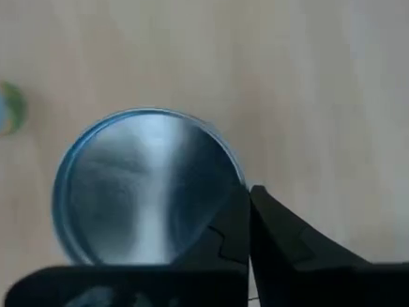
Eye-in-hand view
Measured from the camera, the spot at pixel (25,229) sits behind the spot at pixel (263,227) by 30.4 centimeters.
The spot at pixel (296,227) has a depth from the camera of 7.3 centimeters.
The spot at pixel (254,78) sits 33.0 centimeters from the camera.
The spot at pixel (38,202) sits 37.2 centimeters from the camera.
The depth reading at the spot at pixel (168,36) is 33.2 centimeters.
